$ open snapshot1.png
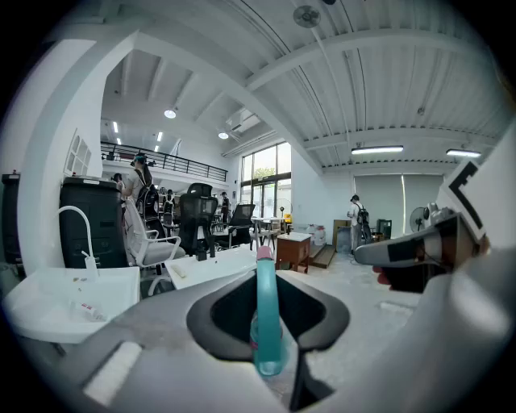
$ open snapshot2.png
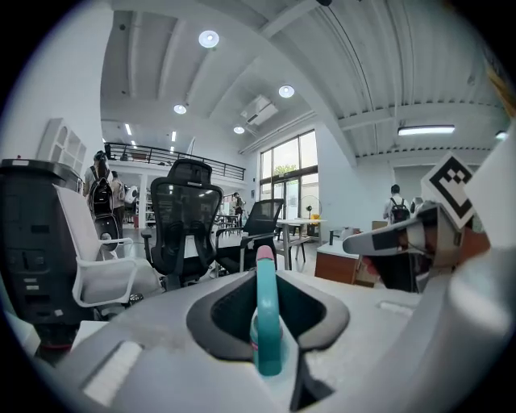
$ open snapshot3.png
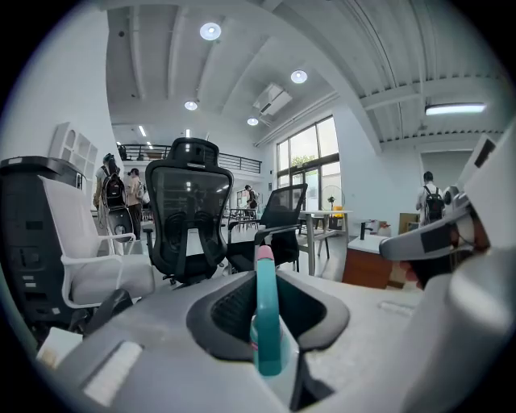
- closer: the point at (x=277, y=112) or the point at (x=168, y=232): point at (x=168, y=232)
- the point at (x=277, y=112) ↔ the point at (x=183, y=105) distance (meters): 4.4
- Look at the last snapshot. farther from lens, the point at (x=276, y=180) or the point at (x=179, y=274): point at (x=276, y=180)
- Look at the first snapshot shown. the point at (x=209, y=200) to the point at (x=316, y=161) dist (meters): 3.3
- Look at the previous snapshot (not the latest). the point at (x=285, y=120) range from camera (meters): 4.3
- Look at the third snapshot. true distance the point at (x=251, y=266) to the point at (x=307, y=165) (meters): 4.6
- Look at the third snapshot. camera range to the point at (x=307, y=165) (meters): 4.4
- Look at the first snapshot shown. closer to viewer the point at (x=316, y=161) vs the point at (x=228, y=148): point at (x=316, y=161)
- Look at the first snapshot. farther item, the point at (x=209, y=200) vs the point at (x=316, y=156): point at (x=316, y=156)
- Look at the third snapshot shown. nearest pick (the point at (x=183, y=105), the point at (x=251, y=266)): point at (x=251, y=266)
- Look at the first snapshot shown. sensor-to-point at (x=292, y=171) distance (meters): 4.7
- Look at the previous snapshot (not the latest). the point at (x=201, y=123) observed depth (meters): 5.0
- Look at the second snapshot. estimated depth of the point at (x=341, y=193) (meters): 3.3
